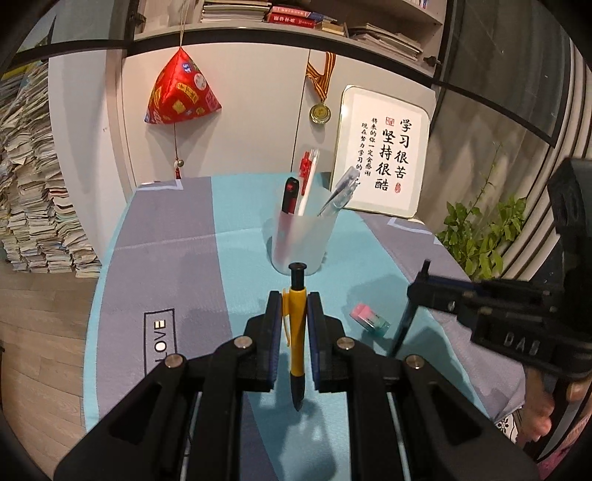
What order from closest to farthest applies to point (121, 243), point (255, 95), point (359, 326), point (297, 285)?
point (297, 285), point (359, 326), point (121, 243), point (255, 95)

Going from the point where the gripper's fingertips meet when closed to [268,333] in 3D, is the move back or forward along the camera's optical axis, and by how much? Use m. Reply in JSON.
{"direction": "back", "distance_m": 0.046}

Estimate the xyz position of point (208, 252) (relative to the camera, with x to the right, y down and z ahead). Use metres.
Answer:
(-0.119, 0.014, 0.289)

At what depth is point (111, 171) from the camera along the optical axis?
45.6 cm

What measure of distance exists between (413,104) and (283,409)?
1.729 feet

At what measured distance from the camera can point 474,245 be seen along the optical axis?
0.566 m

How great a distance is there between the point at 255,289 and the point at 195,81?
45.9cm

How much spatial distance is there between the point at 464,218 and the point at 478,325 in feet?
2.006

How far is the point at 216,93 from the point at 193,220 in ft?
1.276

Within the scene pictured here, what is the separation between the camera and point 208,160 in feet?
1.988

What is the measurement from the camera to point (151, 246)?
0.275 metres

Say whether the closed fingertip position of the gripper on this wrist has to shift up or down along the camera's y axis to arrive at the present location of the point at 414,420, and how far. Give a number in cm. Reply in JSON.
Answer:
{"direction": "down", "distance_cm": 1.8}

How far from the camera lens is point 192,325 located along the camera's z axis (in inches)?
8.25

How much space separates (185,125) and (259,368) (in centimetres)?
64.3

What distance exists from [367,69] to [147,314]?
780 mm

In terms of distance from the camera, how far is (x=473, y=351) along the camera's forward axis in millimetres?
215

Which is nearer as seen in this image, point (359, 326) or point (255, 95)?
point (359, 326)

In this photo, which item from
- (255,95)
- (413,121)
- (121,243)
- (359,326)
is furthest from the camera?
(255,95)

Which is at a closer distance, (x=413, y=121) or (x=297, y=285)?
(x=297, y=285)

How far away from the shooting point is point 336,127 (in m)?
0.643

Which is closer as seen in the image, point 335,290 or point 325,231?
point 325,231

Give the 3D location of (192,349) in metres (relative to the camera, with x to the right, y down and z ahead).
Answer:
(-0.104, 0.107, 0.191)

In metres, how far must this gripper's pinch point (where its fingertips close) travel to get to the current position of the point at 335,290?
0.155

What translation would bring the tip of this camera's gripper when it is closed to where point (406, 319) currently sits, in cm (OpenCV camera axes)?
(8.2, 2.4, 1.9)

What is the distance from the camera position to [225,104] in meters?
0.508

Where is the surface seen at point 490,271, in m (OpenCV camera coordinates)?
(0.590, 0.092, 0.502)

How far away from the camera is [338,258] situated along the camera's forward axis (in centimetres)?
31.8
